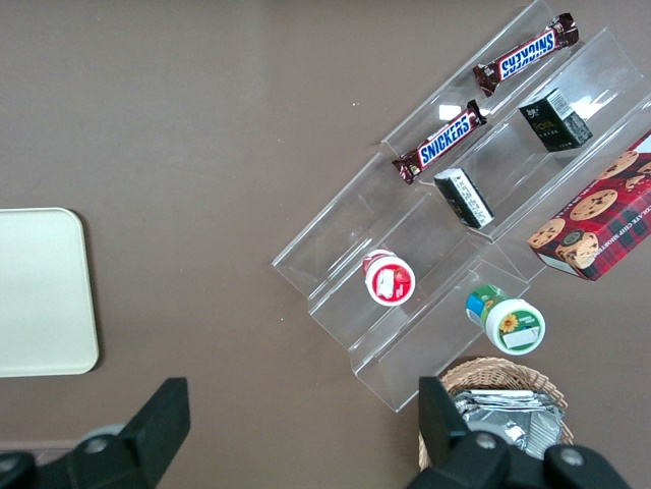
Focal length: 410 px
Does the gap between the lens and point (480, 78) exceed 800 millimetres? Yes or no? No
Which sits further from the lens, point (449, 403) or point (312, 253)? point (312, 253)
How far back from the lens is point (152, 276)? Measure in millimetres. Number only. 609
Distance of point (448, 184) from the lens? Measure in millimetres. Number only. 438
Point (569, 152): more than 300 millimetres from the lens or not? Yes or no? Yes
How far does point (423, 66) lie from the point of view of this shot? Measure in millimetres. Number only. 579
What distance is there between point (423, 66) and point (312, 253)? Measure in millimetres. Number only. 313
